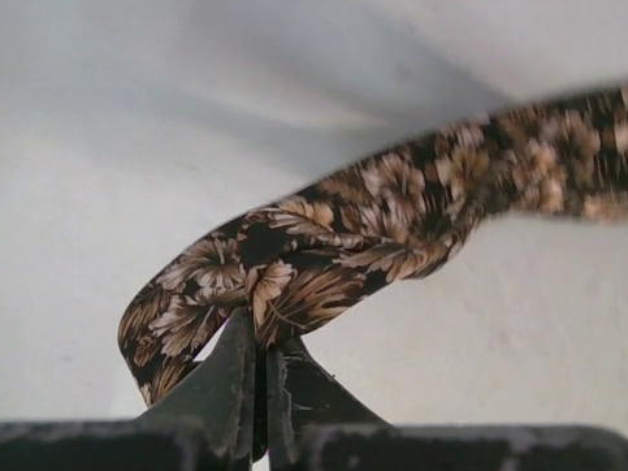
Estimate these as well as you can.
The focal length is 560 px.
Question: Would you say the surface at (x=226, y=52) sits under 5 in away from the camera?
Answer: no

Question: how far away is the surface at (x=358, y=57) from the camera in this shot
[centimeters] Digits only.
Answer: 24.0

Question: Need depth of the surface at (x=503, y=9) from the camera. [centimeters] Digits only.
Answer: 25.6

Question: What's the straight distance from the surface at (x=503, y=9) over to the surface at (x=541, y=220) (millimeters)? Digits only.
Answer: 102

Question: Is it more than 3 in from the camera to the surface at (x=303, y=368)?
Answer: yes

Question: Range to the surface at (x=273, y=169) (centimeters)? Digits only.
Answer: 24.0

